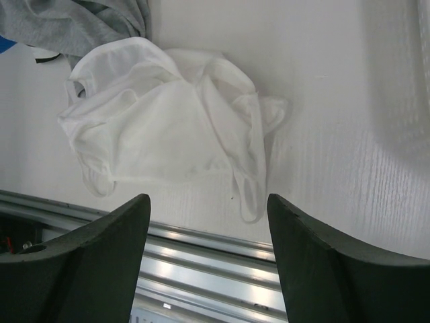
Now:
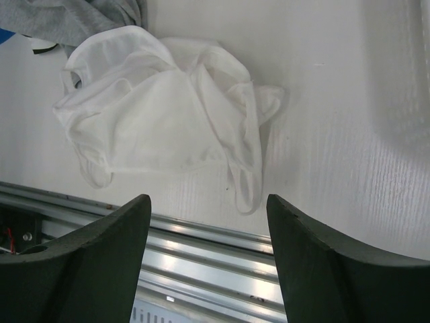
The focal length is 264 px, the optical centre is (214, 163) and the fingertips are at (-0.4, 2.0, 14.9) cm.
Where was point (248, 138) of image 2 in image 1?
[252, 148]
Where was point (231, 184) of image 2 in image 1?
[236, 193]
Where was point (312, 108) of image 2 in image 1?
[315, 118]
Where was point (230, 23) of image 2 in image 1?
[234, 35]
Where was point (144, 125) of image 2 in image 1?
[149, 135]
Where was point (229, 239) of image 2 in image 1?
[232, 247]
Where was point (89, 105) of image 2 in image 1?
[94, 116]
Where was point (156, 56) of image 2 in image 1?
[161, 67]
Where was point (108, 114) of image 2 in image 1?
[113, 124]
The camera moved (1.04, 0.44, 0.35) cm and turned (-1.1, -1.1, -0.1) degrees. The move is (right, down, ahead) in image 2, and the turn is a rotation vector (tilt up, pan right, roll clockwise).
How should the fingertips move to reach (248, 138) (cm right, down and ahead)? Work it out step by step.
Match in image 1: (252, 148)
Lens distortion: small
With the camera's turn undone = (252, 148) rotated by (1.1, 1.1, 0.1) degrees = (257, 143)
Disparity in x = 257 − 248 = 9 px, too small to triangulate
Estimated depth ≈ 26.3 cm
Right of the camera = (x − centre x) × depth / focal length = (248 − 214) × 26.3 / 264 = 3.4 cm
Down from the camera = (y − centre y) × depth / focal length = (138 − 163) × 26.3 / 264 = -2.5 cm
From the fingertips = (right, down, depth) − fingertips = (3.4, -2.5, 26.3) − (-0.4, 2.0, 14.9) = (3.8, -4.5, 11.4) cm
Between the fingers? no
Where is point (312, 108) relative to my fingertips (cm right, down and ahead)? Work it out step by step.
Match in image 1: (315, 118)
Lens distortion: small
With the camera's turn undone = (315, 118) rotated by (1.1, 1.1, 0.1) degrees = (321, 113)
Disparity in x = 321 − 312 = 9 px, too small to triangulate
Estimated depth ≈ 25.3 cm
Right of the camera = (x − centre x) × depth / focal length = (312 − 214) × 25.3 / 264 = 9.4 cm
Down from the camera = (y − centre y) × depth / focal length = (108 − 163) × 25.3 / 264 = -5.3 cm
From the fingertips = (right, down, depth) − fingertips = (9.4, -5.3, 25.3) − (-0.4, 2.0, 14.9) = (9.8, -7.3, 10.4) cm
Between the fingers? no
